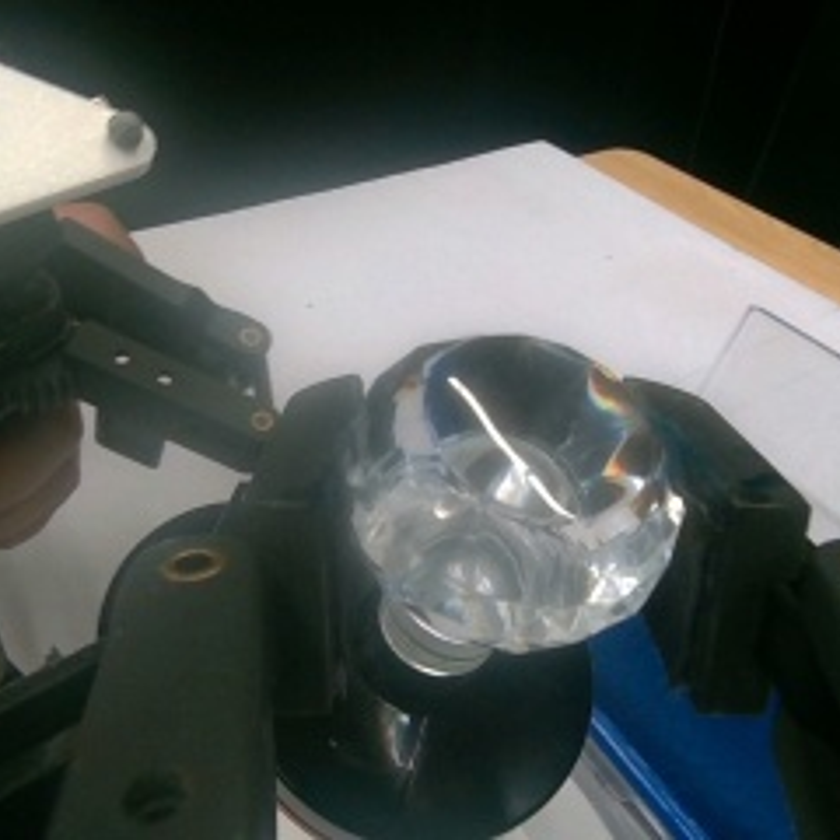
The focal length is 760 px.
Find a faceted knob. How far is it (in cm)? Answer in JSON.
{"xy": [516, 502], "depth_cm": 7.9}
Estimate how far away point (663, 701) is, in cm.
23.3
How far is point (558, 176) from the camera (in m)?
0.558
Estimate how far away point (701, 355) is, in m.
0.399
